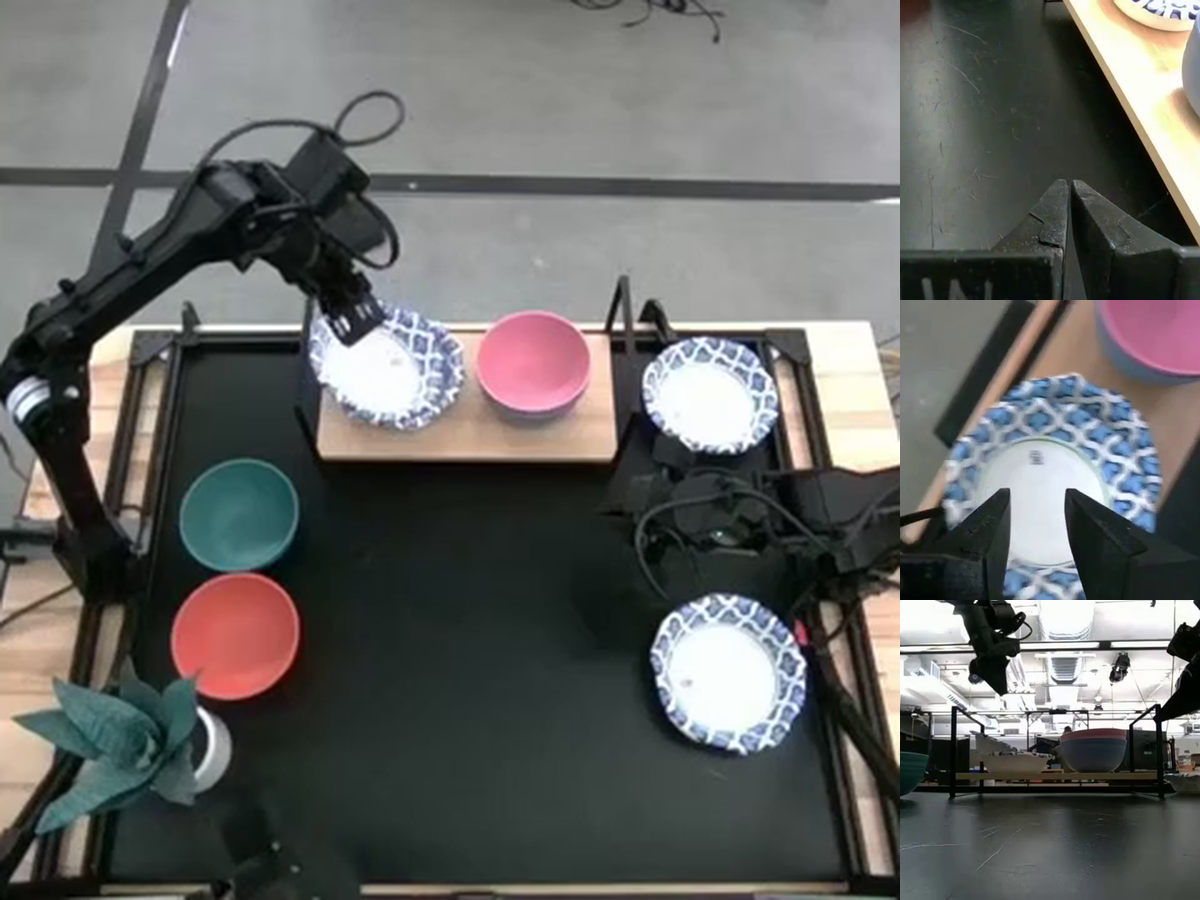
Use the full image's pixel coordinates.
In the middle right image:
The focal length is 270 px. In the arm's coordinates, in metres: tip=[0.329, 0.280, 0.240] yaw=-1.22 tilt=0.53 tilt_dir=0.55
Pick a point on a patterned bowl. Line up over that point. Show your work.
Patterned bowl: pixel (1053, 467)
Where the gripper would land: (1044, 498)
Offset right in the picture ≈ 0.011 m
Offset up in the picture ≈ 0.035 m
Picture right, in the arm's axes = (cos(yaw), sin(yaw)) = (cos(-1.22), sin(-1.22)) = (0.344, -0.939)
Picture up, in the arm's axes = (-sin(yaw), cos(yaw)) = (0.939, 0.344)
Move = offset right · picture right + offset up · picture up = 0.011 · (0.344, -0.939) + 0.035 · (0.939, 0.344) = (0.037, 0.002) m
New position = tip + move = (0.329, 0.280) + (0.037, 0.002) = (0.366, 0.282) m
Length of the move = √(0.037² + 0.002²) = 0.037 m
Lined up already (within 0.02 m)? 0.037 ≥ 0.02, so no
